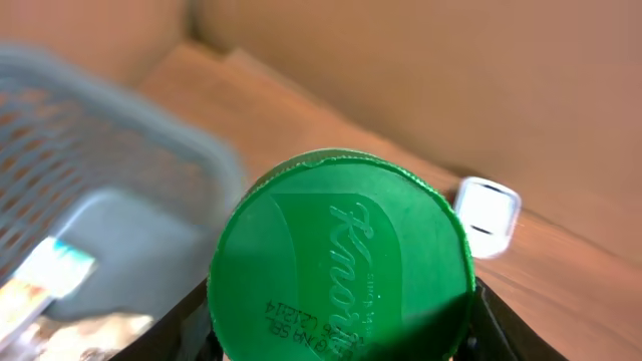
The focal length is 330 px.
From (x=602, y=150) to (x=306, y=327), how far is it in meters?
0.619

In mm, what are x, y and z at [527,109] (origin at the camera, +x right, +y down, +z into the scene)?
(320, -112, 504)

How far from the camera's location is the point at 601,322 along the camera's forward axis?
0.616 metres

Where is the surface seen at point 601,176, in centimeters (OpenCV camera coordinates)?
(46.9, -0.8, 54.1)

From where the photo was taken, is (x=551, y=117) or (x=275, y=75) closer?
(x=551, y=117)

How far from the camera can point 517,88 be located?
1.590ft

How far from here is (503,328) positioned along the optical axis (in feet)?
0.207

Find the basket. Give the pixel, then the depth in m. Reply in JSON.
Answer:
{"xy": [90, 170], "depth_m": 0.447}

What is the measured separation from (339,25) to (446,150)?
0.322 m

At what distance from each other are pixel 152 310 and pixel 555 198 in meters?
0.725

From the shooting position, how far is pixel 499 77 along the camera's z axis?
486 mm

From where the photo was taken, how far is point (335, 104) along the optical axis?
70.7cm

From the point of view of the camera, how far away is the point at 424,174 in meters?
0.676

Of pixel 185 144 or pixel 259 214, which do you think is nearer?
pixel 259 214

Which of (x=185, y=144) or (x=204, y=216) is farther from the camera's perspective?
(x=204, y=216)

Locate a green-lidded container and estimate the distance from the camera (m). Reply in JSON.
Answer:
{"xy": [341, 261], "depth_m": 0.074}

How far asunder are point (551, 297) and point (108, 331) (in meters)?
0.743

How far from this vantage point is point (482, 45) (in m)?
0.460

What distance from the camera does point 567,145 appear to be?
1.712 ft
